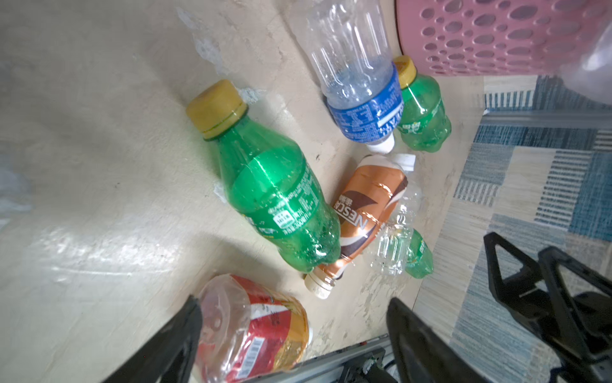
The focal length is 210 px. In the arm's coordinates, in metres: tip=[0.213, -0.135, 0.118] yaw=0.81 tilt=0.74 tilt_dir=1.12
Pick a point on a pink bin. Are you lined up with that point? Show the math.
Pink bin: at (460, 37)
Spot straight below the gripper: (207, 229)
Error right in the image ≈ 0.254 m
Error up in the image ≈ 0.158 m
Image right, in the arm's axes = (cos(yaw), sin(yaw)) = (cos(0.81), sin(0.81)) = (0.689, 0.724)
Image up, in the arm's axes = (-sin(yaw), cos(yaw)) = (-0.724, 0.689)
Move = error right × image right + error up × image up = 0.254 × (0.689, 0.724) + 0.158 × (-0.724, 0.689) = (0.061, 0.293) m
New position = tip + move = (0.213, -0.135) + (0.061, 0.293) = (0.274, 0.158) m
Length of the move = √(0.061² + 0.293²) = 0.299 m
Lined up (within 0.02 m)? 0.299 ≥ 0.02, so no
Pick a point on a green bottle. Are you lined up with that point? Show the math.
Green bottle: at (273, 189)
Spot straight below the gripper: (207, 229)
Error right in the image ≈ 0.021 m
Error up in the image ≈ 0.038 m
Image right, in the arm's axes = (cos(yaw), sin(yaw)) = (cos(0.81), sin(0.81)) = (0.689, 0.724)
Image up, in the arm's axes = (-sin(yaw), cos(yaw)) = (-0.724, 0.689)
Move = error right × image right + error up × image up = 0.021 × (0.689, 0.724) + 0.038 × (-0.724, 0.689) = (-0.013, 0.041) m
New position = tip + move = (0.213, -0.135) + (-0.013, 0.041) = (0.200, -0.094) m
Length of the move = √((-0.013)² + 0.041²) = 0.043 m
Lined up (within 0.02 m)? 0.043 ≥ 0.02, so no
